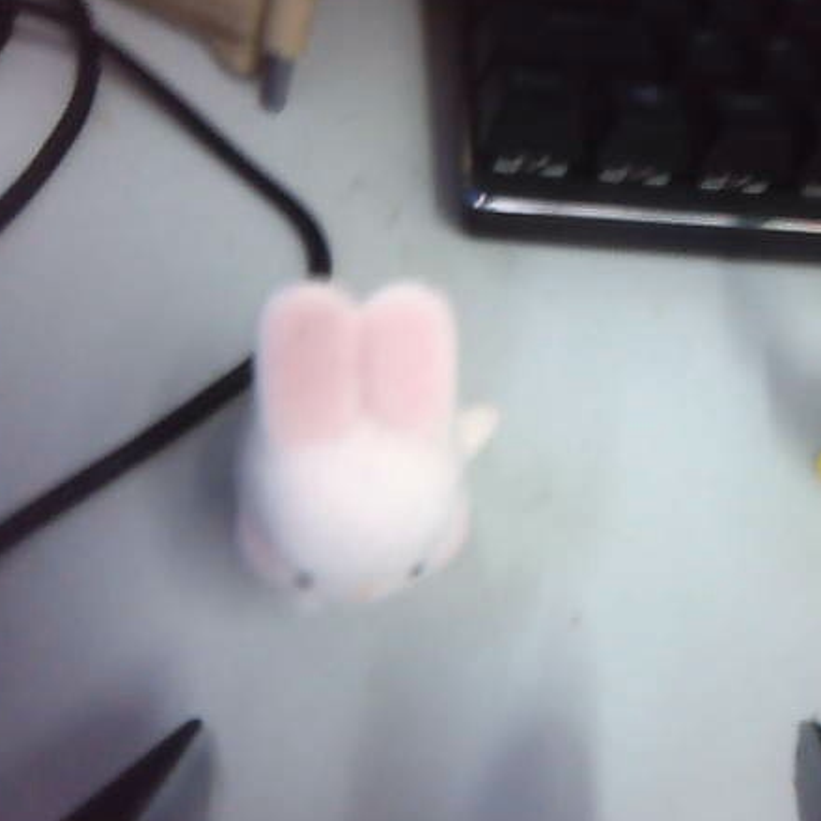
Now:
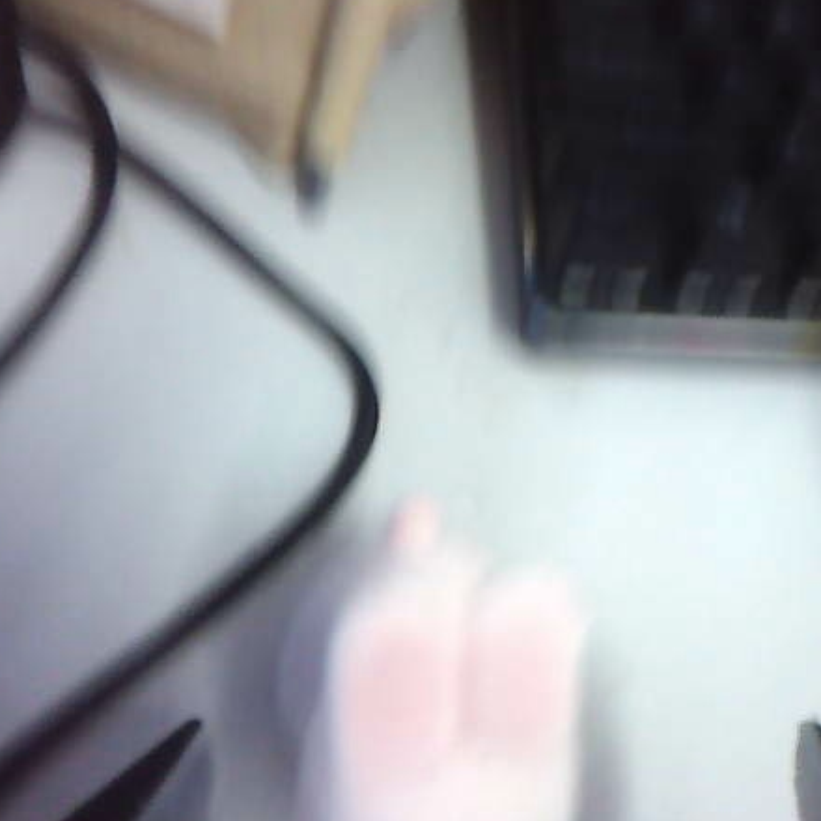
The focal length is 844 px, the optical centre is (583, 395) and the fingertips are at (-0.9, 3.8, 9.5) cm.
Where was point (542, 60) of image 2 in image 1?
out of view
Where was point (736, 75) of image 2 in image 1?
out of view
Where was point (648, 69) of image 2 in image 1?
out of view
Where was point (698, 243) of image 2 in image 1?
[615, 122]
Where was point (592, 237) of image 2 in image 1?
[519, 113]
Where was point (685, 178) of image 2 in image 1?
[604, 65]
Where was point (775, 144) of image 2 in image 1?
[686, 43]
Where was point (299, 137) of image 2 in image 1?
[259, 44]
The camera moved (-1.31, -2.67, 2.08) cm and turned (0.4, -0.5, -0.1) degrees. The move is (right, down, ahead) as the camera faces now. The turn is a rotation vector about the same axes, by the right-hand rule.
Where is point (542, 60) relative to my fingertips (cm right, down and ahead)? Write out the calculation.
Match in image 1: out of view, so can't triangulate
Depth by eye ≈ 16.9 cm
Right of the camera = (x - centre x) · depth / focal length = (542 - 583) · 16.9 / 844 = -0.8 cm
Down from the camera = (y - centre y) · depth / focal length = (60 - 395) · 16.9 / 844 = -6.7 cm
Offset = (right, down, depth) - fingertips = (-0.8, -6.7, 16.9) - (-0.9, 3.8, 9.5) = (0.1, -10.5, 7.4) cm
Between the fingers? no
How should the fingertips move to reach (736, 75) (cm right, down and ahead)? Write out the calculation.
Match in image 1: out of view, so can't triangulate
Depth by eye ≈ 17.0 cm
Right of the camera = (x - centre x) · depth / focal length = (736 - 583) · 17.0 / 844 = 3.1 cm
Down from the camera = (y - centre y) · depth / focal length = (75 - 395) · 17.0 / 844 = -6.4 cm
Offset = (right, down, depth) - fingertips = (3.1, -6.4, 17.0) - (-0.9, 3.8, 9.5) = (4.0, -10.2, 7.5) cm
Between the fingers? no
